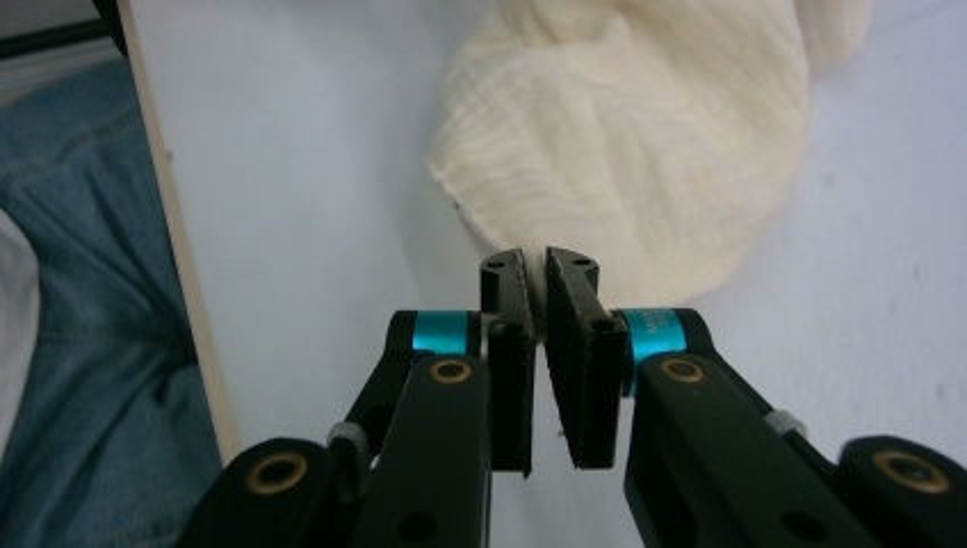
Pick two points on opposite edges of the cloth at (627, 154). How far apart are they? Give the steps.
Physical size: about 13.4 cm
Endpoints: (432, 154), (801, 154)
Size in the image = 801 - 432 = 369 px
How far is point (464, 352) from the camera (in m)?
0.082
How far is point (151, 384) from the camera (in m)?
0.263
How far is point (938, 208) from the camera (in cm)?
17.8
